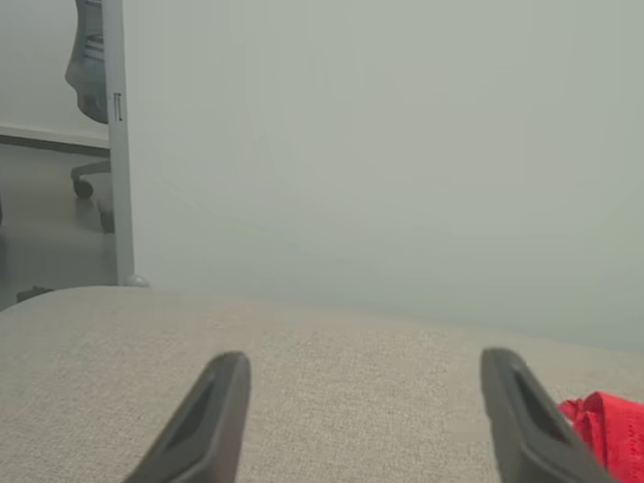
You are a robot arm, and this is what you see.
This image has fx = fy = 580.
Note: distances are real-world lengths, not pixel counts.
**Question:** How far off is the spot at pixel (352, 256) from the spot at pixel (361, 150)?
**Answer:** 0.143 metres.

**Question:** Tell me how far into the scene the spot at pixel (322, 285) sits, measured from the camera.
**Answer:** 0.830 metres.

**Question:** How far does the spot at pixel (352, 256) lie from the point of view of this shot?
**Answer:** 0.811 metres.

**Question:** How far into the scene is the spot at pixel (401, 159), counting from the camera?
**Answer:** 0.764 metres.

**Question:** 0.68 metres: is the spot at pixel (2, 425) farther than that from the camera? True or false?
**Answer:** False.

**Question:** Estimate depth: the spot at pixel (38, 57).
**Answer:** 3.057 metres.

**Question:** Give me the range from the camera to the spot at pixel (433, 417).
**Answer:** 0.367 metres.

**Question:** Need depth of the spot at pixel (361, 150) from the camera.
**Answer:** 0.771 metres.

